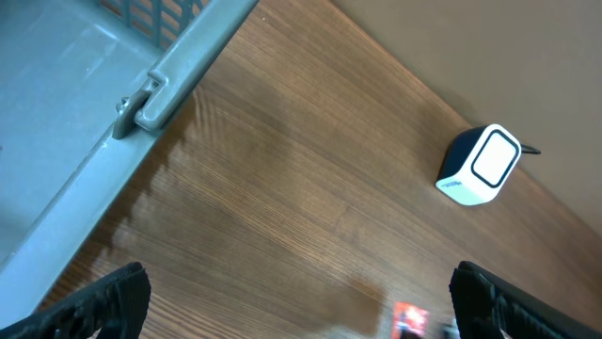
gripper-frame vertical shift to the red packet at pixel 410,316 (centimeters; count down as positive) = 32.1
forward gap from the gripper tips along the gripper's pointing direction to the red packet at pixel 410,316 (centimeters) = 23.9
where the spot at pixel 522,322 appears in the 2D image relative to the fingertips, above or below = below
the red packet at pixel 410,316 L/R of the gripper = right
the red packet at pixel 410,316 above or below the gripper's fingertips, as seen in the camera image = below
